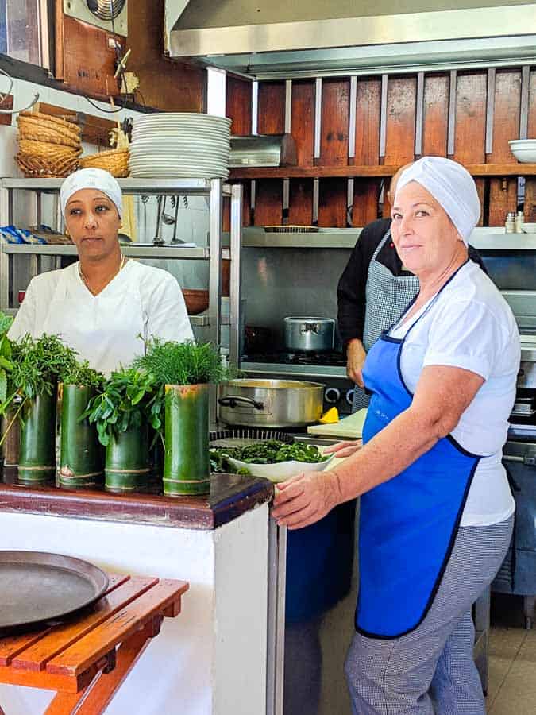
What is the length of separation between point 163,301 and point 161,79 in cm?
237

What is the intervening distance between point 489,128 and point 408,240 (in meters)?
3.21

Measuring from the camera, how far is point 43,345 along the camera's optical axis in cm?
188

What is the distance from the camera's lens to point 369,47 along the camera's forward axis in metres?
4.46

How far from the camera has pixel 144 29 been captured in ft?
16.2

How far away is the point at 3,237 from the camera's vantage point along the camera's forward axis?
413 cm

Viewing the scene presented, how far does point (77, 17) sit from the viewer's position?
4387 millimetres

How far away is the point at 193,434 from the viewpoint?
1.69 m

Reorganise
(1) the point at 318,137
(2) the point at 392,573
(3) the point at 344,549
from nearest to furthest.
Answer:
(2) the point at 392,573, (3) the point at 344,549, (1) the point at 318,137

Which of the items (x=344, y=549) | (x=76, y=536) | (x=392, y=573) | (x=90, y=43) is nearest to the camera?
(x=76, y=536)

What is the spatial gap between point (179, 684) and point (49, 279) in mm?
1894

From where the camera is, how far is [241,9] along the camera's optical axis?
183 inches

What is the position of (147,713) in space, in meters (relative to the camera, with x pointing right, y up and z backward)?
(-0.23, -0.68, -1.78)

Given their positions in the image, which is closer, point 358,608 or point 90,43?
point 358,608

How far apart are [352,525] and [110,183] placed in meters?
1.42

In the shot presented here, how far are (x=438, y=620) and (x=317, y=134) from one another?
3.75 metres

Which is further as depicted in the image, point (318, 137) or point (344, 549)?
point (318, 137)

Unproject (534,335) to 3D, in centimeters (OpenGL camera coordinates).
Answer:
(134, 11, -470)

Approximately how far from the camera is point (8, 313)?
408cm

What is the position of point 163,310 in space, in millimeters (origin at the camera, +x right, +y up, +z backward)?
(-359, 162, -3189)

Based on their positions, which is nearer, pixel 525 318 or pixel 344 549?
pixel 344 549

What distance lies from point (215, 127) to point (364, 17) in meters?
0.97

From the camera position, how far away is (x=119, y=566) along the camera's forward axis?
5.69 feet
